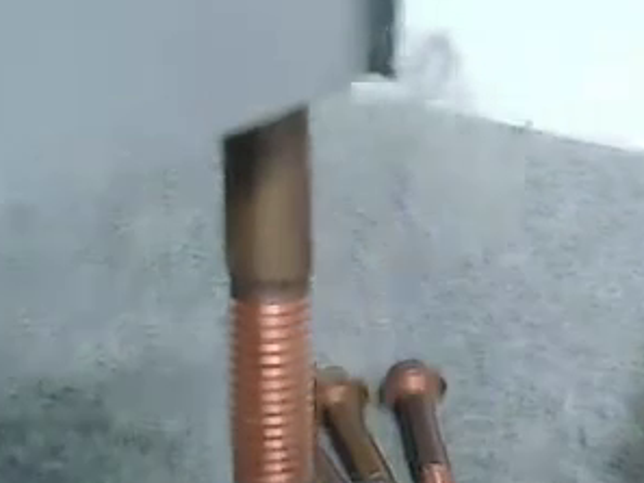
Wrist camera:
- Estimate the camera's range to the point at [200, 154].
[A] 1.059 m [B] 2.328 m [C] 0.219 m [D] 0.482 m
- D
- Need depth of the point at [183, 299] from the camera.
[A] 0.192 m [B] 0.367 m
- B
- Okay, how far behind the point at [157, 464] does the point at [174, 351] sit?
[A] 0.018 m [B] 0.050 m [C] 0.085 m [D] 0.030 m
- B
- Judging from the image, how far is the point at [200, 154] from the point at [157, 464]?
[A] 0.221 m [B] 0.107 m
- A
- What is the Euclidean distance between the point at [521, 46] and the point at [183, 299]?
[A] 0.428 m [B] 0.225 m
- B
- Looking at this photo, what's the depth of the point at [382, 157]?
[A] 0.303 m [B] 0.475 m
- B
